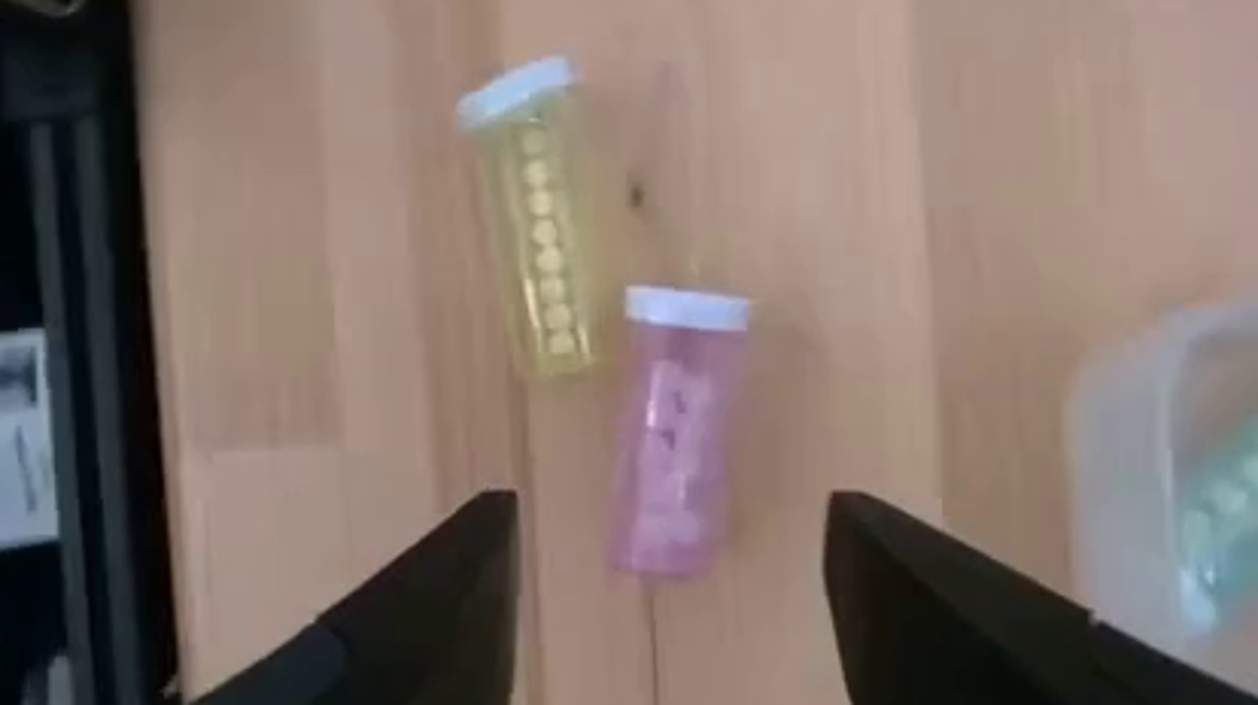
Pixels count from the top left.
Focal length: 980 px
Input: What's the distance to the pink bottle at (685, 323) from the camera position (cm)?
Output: 21.4 centimeters
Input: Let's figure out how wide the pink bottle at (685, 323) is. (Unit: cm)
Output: 2.4 centimeters
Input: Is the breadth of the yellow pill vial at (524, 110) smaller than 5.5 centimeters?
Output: yes
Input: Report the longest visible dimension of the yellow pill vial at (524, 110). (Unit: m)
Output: 0.072 meters
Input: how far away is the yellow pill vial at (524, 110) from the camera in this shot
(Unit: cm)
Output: 23.1 centimeters
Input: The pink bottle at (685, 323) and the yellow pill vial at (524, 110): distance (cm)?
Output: 6.5 centimeters
